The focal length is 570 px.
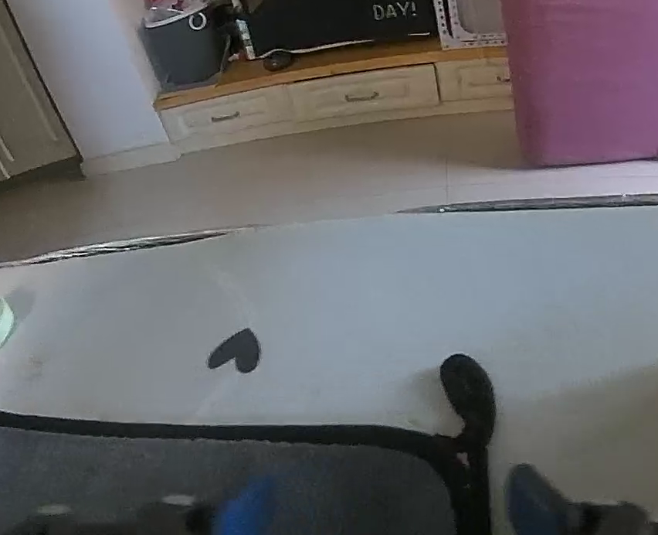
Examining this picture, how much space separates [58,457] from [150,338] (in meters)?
0.081

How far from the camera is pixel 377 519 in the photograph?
179 millimetres

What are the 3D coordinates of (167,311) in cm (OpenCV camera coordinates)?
(-8.9, 2.3, 30.5)

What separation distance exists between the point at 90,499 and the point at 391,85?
169.0cm

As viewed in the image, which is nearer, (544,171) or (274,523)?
(274,523)

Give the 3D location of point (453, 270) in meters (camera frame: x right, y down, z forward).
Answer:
(0.059, 0.001, 0.271)

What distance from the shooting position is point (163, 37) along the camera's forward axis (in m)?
1.815

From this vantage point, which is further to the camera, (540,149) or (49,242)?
(49,242)

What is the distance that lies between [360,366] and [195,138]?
190.0 cm

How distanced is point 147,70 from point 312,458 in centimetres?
197.3

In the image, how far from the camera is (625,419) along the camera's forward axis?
0.191m

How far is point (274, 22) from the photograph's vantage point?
176.2 centimetres

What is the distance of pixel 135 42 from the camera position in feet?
5.995

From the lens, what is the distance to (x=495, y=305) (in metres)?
0.248

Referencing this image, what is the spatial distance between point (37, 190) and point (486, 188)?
6.142 feet

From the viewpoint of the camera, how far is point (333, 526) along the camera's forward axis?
0.182 metres

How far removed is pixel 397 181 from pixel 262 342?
137.5 centimetres

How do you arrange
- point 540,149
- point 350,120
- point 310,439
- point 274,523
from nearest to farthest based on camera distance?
point 274,523, point 310,439, point 540,149, point 350,120

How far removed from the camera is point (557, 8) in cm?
123.1

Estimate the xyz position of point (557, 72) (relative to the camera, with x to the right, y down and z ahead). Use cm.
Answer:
(56.3, -51.1, 132.5)

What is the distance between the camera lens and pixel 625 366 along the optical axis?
0.678 ft

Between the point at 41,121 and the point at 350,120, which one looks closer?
the point at 350,120

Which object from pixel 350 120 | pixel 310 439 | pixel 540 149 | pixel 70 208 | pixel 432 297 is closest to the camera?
pixel 310 439
